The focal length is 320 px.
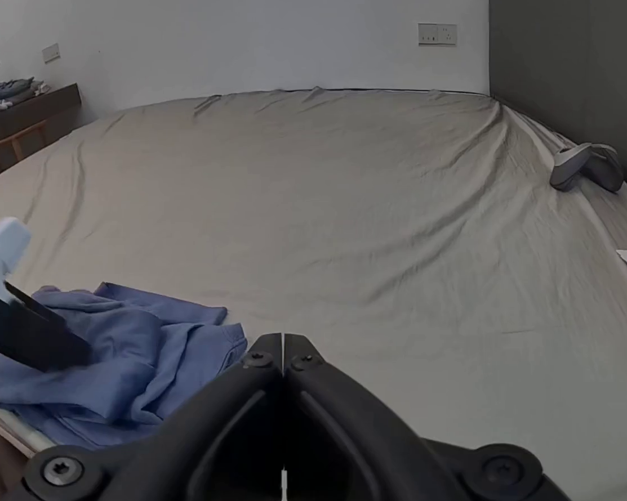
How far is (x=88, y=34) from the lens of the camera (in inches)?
46.69

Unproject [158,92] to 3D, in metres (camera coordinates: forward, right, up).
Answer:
(1.399, -0.814, 0.815)

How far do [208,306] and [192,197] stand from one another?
28.9 centimetres

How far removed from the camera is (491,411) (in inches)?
8.83

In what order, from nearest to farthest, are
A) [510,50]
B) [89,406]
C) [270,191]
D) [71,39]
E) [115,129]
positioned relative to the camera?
[89,406]
[270,191]
[510,50]
[115,129]
[71,39]

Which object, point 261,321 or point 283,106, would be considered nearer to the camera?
point 261,321

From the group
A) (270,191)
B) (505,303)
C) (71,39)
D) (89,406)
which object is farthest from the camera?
(71,39)

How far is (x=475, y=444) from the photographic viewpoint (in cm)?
20.5

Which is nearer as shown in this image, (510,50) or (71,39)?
(510,50)

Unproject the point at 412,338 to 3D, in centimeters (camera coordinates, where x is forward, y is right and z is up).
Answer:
(29.5, 9.5, -8.5)

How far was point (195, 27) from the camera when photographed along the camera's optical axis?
1.177 metres

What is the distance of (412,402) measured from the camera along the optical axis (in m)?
0.244

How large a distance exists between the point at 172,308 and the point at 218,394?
0.905ft

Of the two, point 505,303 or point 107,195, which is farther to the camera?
point 107,195

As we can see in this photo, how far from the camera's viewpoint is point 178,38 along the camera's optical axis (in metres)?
1.213

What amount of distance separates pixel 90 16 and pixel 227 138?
1.377m

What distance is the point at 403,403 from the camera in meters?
0.244

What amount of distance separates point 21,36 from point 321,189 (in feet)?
7.805

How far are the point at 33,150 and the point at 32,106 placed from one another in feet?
0.947

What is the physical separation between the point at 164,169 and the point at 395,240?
55.3cm

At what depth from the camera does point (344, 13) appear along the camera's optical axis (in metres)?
1.095

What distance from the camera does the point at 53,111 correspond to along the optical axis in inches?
49.88

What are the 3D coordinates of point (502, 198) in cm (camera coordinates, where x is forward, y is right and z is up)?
(47.8, 31.9, 7.7)
